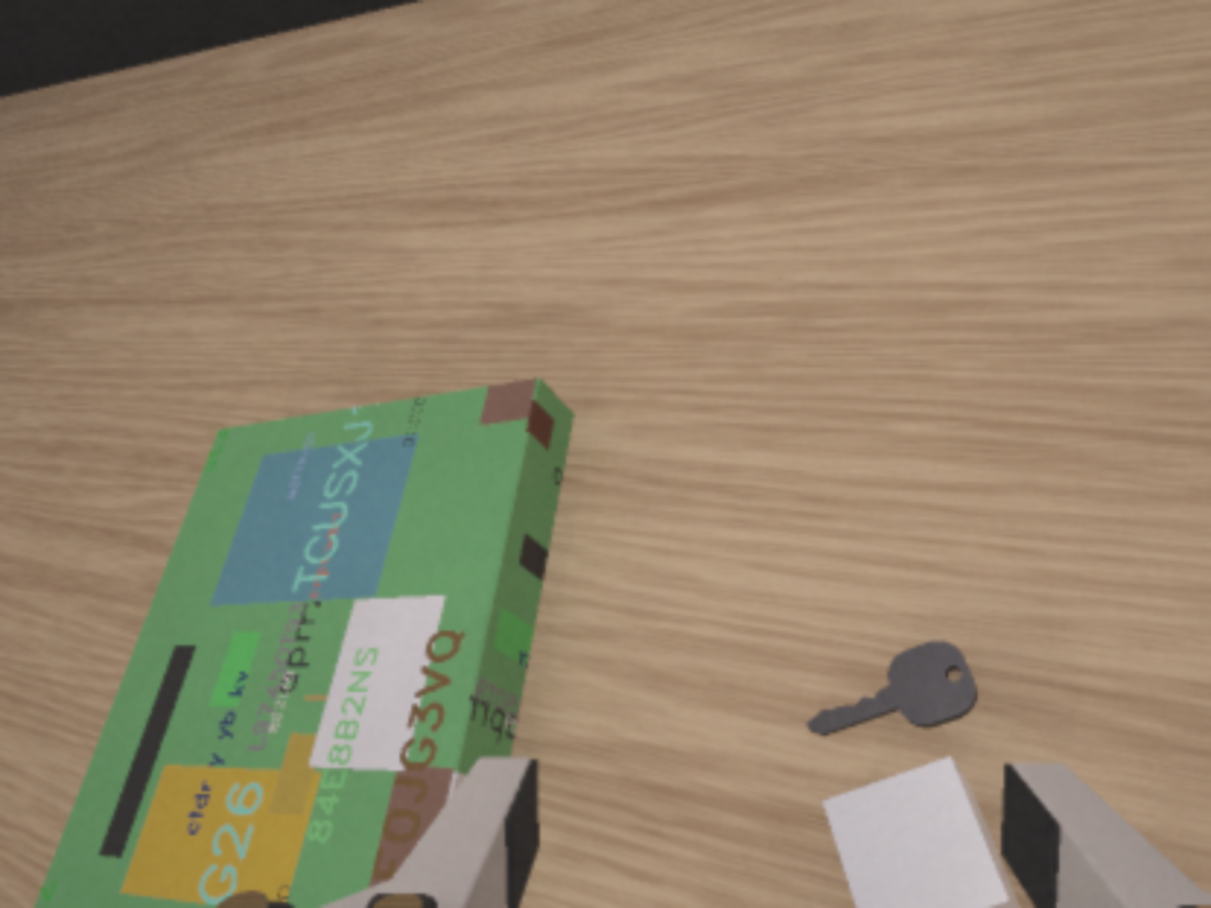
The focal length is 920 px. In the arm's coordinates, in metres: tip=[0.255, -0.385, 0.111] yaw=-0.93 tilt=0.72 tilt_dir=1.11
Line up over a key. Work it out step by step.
Key: at (911, 693)
Going straight down, the gripper lands at: (885, 873)
Error right in the picture ≈ 0.006 m
Error up in the picture ≈ 0.045 m
Picture right, in the arm's axes = (cos(yaw), sin(yaw)) = (cos(-0.93), sin(-0.93)) = (0.598, -0.802)
Picture up, in the arm's axes = (-sin(yaw), cos(yaw)) = (0.802, 0.598)
Move = error right × picture right + error up × picture up = 0.006 × (0.598, -0.802) + 0.045 × (0.802, 0.598) = (0.040, 0.022) m
Target = tip + move = (0.255, -0.385) + (0.040, 0.022) = (0.295, -0.363) m
Length of the move = √(0.040² + 0.022²) = 0.046 m
Lined up before moving (within 0.02 m)? 0.046 ≥ 0.02, so no
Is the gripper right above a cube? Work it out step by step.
Cube: at (920, 856)
Going straight down, the gripper lands at: (885, 873)
Error right in the picture ≈ 0.008 m
Error up in the picture ≈ 0.003 m
Picture right, in the arm's axes = (cos(yaw), sin(yaw)) = (cos(-0.93), sin(-0.93)) = (0.598, -0.802)
Picture up, in the arm's axes = (-sin(yaw), cos(yaw)) = (0.802, 0.598)
Move = error right × picture right + error up × picture up = 0.008 × (0.598, -0.802) + 0.003 × (0.802, 0.598) = (0.007, -0.005) m
Target = tip + move = (0.255, -0.385) + (0.007, -0.005) = (0.262, -0.390) m
Length of the move = √(0.007² + (-0.005)²) = 0.009 m
Lined up (within 0.02 m)? 0.009 < 0.02, so yes
